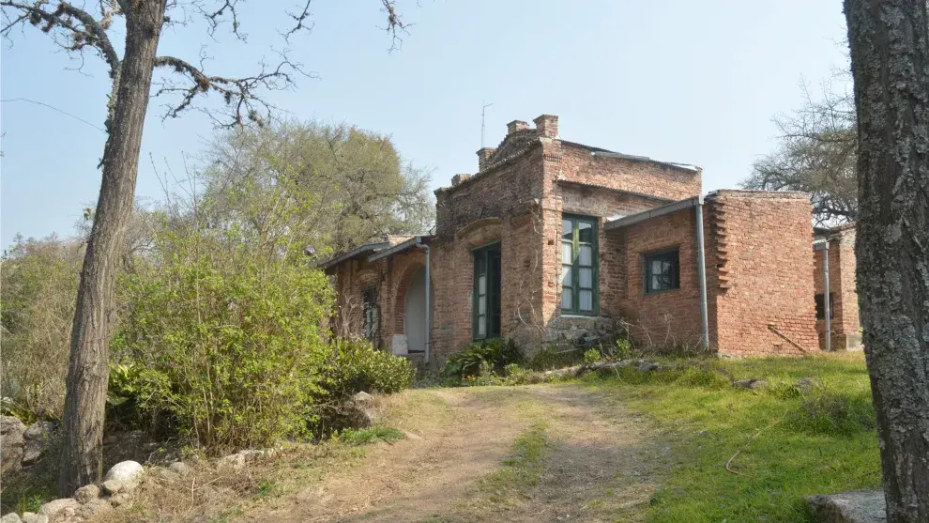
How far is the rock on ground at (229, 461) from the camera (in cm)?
778.5
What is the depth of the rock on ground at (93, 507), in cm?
711.3
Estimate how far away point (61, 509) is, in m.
7.04
